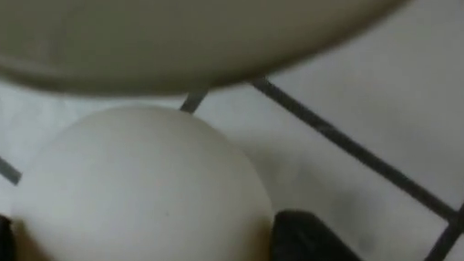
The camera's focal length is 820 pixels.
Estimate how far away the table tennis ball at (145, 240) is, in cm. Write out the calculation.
Actual size ~ 3.4 cm
Edge pixels: (16, 240), (268, 240)
Size in the image = 268 - 16 = 252 px
Depth = focal length * actual size / size in the image = 820 * 3.4 / 252 = 11.1 cm
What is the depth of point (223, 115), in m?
0.147
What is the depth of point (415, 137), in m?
0.144
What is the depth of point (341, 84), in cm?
14.7
